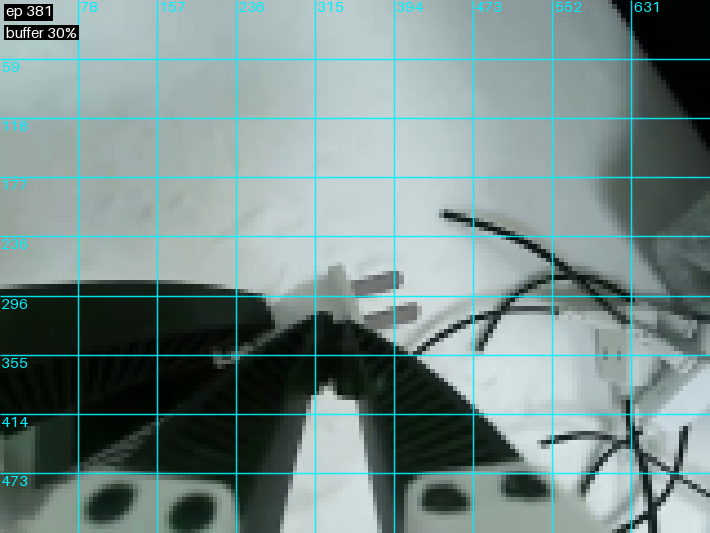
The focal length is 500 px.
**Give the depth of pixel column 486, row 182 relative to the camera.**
Roughly 33.7 cm.

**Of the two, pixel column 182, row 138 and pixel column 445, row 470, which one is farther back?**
Pixel column 182, row 138.

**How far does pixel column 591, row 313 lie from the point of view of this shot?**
Roughly 31.1 cm.

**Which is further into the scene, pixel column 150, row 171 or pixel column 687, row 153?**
Pixel column 687, row 153.

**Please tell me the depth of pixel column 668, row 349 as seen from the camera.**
Roughly 28.6 cm.

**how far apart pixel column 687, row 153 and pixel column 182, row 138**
Roughly 34.9 cm.

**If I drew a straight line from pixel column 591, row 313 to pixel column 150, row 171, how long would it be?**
Roughly 28.2 cm.

